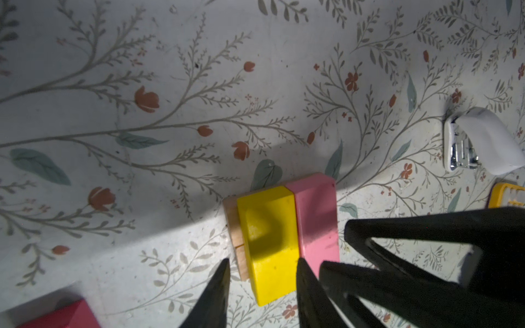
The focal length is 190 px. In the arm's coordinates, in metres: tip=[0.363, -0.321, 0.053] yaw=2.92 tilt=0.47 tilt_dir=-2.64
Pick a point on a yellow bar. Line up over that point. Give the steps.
Yellow bar: at (270, 241)
Going straight down, the gripper lands at: (255, 260)
Offset right in the image ≈ 0.009 m
Offset up in the image ≈ 0.008 m
Image right, in the arm's axes = (cos(yaw), sin(yaw)) = (cos(2.92), sin(2.92)) = (-0.976, 0.220)
Image up, in the arm's axes = (-sin(yaw), cos(yaw)) = (-0.220, -0.976)
Move = offset right * image right + offset up * image up = 0.009 * (-0.976, 0.220) + 0.008 * (-0.220, -0.976) = (-0.011, -0.006) m
Target = tip + move = (0.363, -0.321) + (-0.011, -0.006) = (0.352, -0.327) m
Distance to move = sqrt((-0.011)^2 + (-0.006)^2) = 0.013 m
Lined up before the move (within 0.02 m)? 0.013 < 0.02, so yes
